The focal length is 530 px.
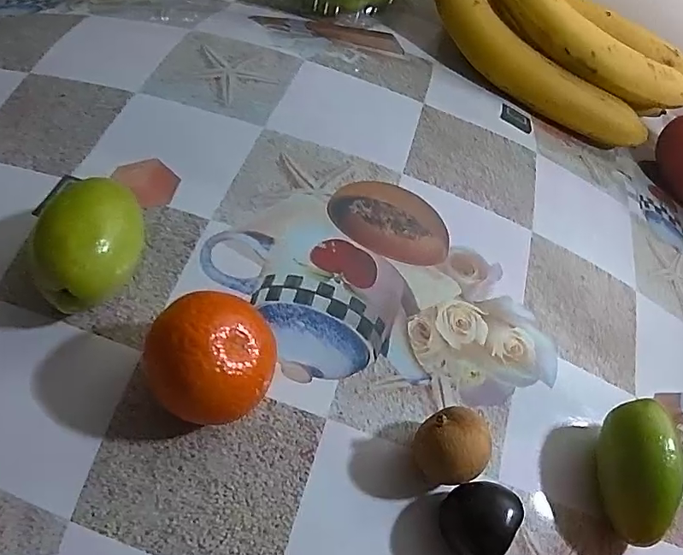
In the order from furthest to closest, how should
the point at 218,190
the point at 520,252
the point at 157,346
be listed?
the point at 520,252
the point at 218,190
the point at 157,346

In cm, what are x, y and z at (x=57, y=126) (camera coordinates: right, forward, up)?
(-13.0, 21.8, 7.9)

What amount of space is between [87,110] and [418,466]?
217 mm

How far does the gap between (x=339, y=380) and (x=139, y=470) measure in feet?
0.245

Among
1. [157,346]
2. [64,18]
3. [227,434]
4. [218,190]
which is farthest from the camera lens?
[64,18]

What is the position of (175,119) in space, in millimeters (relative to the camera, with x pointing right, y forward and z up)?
(-75, 232, 78)

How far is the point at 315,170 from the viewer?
232mm

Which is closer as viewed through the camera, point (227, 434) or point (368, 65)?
point (227, 434)

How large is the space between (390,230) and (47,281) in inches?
5.36

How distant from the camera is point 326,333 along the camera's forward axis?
18.9 cm

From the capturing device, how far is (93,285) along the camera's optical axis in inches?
5.99

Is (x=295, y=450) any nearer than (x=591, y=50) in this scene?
Yes

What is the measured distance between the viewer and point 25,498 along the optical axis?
131 mm

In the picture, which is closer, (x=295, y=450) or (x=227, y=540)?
(x=227, y=540)

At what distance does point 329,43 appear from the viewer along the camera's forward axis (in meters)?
0.296

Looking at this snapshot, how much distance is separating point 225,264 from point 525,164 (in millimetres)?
173

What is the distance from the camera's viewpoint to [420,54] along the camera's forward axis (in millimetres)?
318

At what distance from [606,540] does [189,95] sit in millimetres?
272

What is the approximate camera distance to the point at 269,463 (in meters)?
0.158

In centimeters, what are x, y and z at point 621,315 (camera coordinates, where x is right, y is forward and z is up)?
(13.8, 23.5, -1.1)

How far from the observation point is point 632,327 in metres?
0.233

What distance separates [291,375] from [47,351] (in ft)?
0.285

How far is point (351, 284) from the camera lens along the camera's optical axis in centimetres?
20.3
